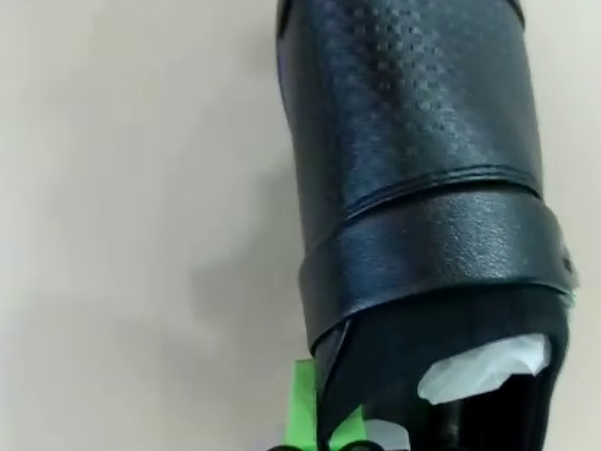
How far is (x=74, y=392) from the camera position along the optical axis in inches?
10.57

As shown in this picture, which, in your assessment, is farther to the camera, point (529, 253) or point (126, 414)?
point (126, 414)

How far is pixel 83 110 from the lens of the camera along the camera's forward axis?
23.9cm

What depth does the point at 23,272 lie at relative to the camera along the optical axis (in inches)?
9.97

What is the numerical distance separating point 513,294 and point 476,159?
0.030 metres

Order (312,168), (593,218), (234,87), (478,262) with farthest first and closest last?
(593,218) → (234,87) → (312,168) → (478,262)

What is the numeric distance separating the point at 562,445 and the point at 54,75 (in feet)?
1.229

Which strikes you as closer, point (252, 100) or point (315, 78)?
point (315, 78)

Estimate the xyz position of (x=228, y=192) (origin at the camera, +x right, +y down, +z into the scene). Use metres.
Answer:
(-0.035, -0.016, 0.252)

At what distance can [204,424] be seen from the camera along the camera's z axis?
10.88 inches

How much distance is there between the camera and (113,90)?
238 millimetres

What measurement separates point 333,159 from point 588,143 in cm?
20.5

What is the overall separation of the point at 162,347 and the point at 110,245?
0.061 meters

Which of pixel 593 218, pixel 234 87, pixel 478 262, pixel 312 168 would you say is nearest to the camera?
pixel 478 262

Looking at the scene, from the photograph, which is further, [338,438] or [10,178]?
[10,178]

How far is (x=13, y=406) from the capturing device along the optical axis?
0.269m

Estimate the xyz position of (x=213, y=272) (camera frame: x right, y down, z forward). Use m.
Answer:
(-0.044, 0.023, 0.260)

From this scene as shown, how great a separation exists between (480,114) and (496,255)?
0.109 feet

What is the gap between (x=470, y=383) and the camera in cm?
11.7

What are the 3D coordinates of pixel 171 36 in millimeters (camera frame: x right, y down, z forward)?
(-62, -90, 234)

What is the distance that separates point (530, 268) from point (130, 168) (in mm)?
198

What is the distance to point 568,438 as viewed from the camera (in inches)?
11.64

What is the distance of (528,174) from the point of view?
114 mm
